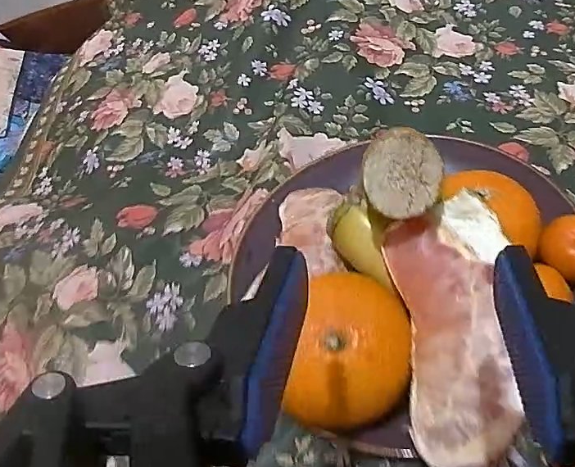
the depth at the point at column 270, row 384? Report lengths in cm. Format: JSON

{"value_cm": 9.0}

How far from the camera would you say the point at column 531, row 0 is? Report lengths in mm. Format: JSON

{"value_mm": 411}

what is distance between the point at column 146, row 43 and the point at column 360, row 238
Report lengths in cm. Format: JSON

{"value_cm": 38.6}

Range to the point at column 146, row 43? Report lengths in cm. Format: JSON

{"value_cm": 50.2}

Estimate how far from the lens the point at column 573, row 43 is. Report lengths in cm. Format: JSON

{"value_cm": 37.5}

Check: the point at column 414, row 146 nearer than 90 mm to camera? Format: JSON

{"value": false}

